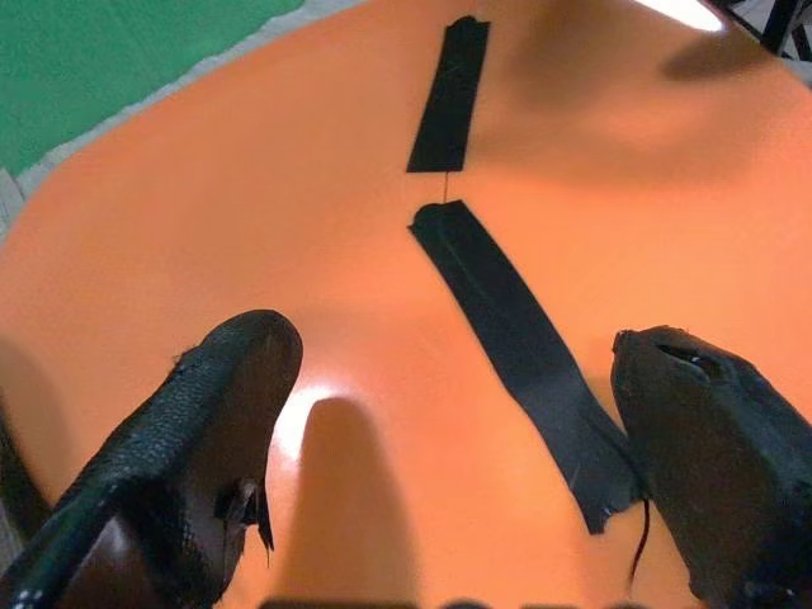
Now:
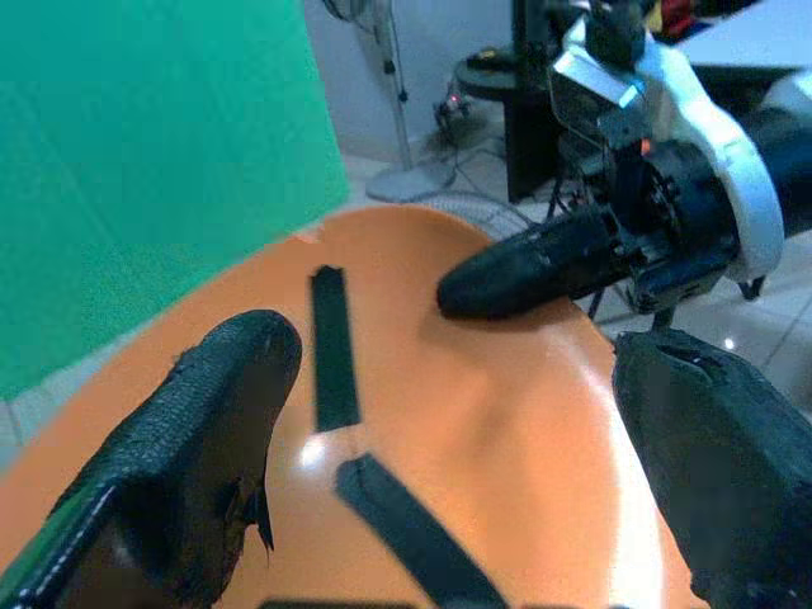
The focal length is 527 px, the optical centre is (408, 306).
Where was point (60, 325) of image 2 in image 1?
[20, 58]
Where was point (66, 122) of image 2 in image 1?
out of view
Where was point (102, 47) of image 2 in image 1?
out of view
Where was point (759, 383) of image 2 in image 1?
on the gripper
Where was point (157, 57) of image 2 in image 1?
out of view
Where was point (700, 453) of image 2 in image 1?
on the gripper
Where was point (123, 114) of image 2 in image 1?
out of view
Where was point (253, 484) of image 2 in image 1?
on the gripper
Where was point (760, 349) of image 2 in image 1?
out of view
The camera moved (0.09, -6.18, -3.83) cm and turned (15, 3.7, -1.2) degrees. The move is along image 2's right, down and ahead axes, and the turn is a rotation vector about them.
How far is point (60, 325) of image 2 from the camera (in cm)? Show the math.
Same point in image 1: (20, 58)
Lens distortion: small
Without the rotation = (20, 58) rotated by (-15, -3.7, 1.2) degrees = (5, 196)
Parallax in y = 196 - 325 = -129 px
Pixels from centre = 196 - 306 = -110 px
Depth = (focal length * move down - pixels from centre * move ahead) / parallax = (527 * (-6.18) - (-110) * (-3.83)) / (-129) = (-3256.86 - 421.3) / (-129) = -3678.16 / (-129) = 28.5 cm
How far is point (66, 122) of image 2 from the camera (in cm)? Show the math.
Same point in image 1: out of view, so can't triangulate
Depth ~ 25.7 cm
